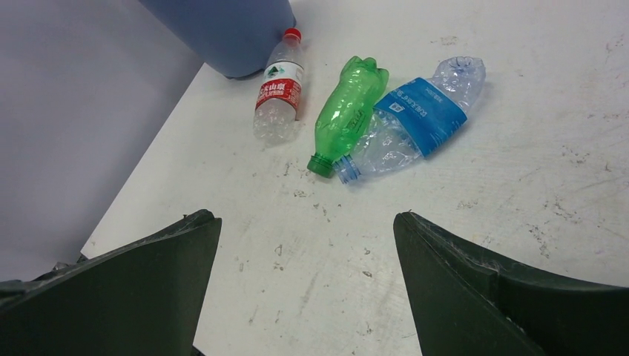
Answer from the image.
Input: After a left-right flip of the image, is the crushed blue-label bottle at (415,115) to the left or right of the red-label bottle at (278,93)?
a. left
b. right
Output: a
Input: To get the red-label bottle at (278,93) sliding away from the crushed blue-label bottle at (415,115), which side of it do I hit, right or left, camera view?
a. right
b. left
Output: a
